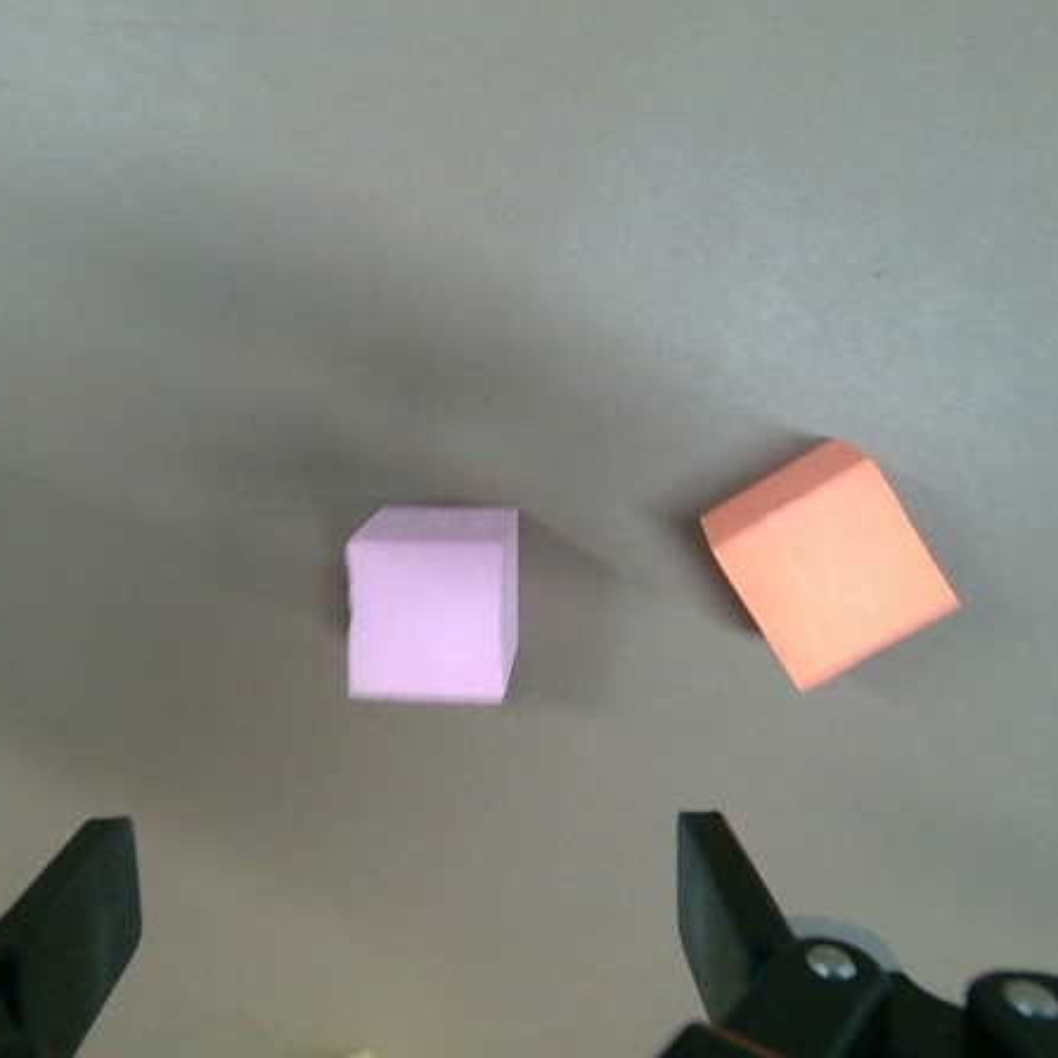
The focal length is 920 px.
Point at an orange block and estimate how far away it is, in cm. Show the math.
Pixel: (820, 547)
Opposite edges: (749, 609), (906, 516)
Size in pixels = sqrt((906 - 749)**2 + (609 - 516)**2) = 182 px
Real size ~ 5.9 cm
Distance from the camera = focal length * real size / size in pixels = 920 * 5.9 / 182 = 29.8 cm
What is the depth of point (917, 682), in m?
0.37
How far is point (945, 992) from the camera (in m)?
0.39
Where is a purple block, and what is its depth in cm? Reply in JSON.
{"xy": [429, 571], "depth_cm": 33.3}
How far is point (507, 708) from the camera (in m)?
0.40
